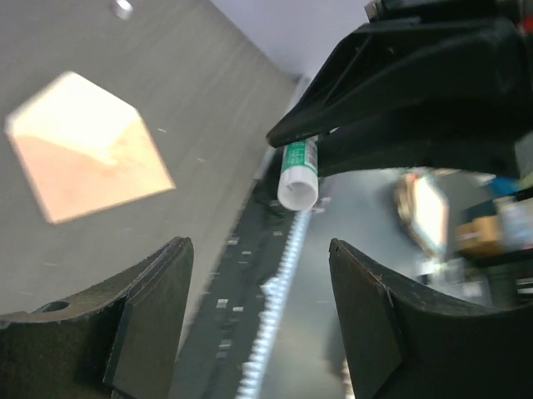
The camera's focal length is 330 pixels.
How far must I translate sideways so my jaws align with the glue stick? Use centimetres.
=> right: 1.8
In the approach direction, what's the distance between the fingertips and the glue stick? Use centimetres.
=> 2.5
